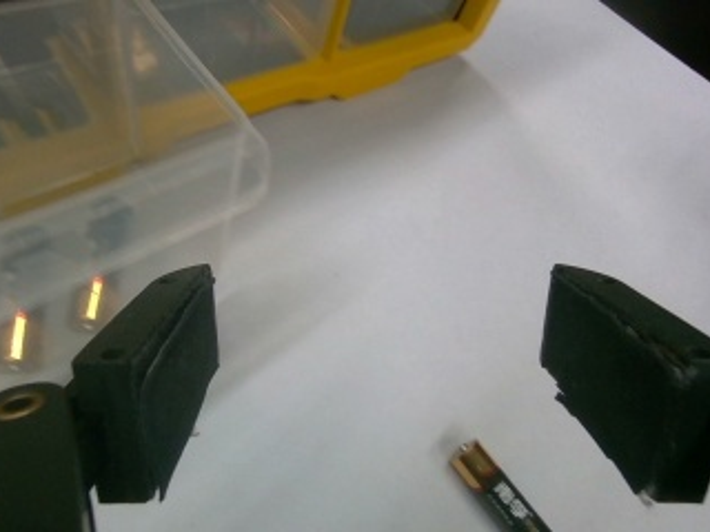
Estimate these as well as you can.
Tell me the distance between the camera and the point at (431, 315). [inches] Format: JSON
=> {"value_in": 9.2}
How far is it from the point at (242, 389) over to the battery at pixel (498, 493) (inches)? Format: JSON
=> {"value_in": 4.2}
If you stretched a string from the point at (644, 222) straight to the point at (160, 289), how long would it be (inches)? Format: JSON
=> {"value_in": 12.8}
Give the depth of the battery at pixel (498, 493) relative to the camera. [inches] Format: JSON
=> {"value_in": 7.3}
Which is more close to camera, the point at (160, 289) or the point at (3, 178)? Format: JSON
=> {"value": "point at (160, 289)"}
